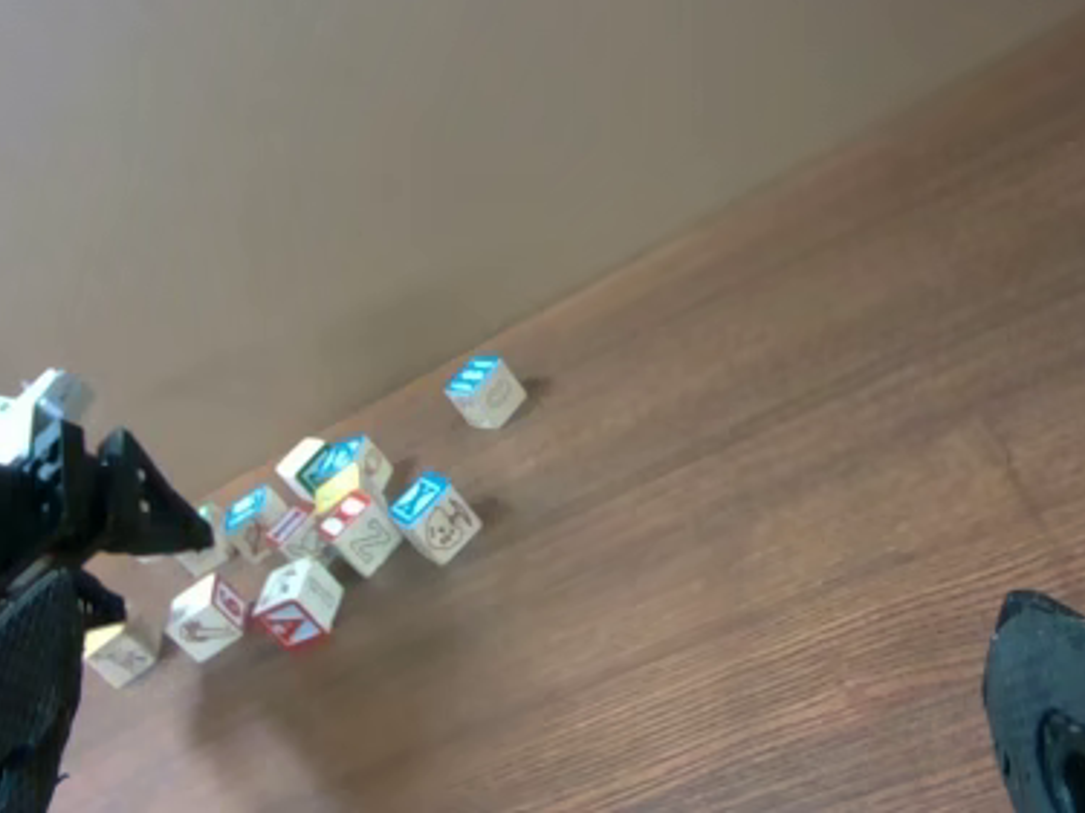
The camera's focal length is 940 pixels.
<question>Where should a robot be, left or right of the cream cube near [354, 519], to push it away from the side edge of the picture it's nearest?</question>
<answer>left</answer>
<question>Looking at a transparency of this image from its reverse side, is the cream cube near [354, 519] to the left or right?</question>
<answer>right</answer>
<question>To put the whitish animal cube near [296, 609] at the image centre by sliding the object itself, should it move left or right?</question>
<answer>right</answer>
<question>Nudging the whitish animal cube near [296, 609] so it sits further from the image's vertical centre line means moving it which way, right or left?</question>
<answer>left</answer>
